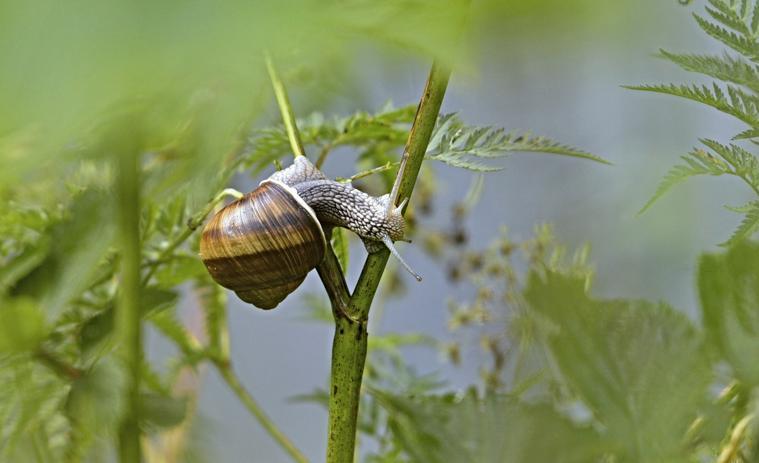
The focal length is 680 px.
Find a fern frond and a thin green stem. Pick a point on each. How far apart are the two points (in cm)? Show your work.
Fern frond: pixel (489, 145), depth ≈ 20.8 cm
Thin green stem: pixel (285, 108), depth ≈ 20.0 cm
Difference in the image plane ≈ 6.2 cm
Depth difference = 20.8 − 20.0 = 0.8 cm
Total distance = √(difference in the image plane² + depth difference²) = √(6.2² + 0.8²) = 6.3 cm
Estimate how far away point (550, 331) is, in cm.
12.5
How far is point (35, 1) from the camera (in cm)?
9.1
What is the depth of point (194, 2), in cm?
9.4
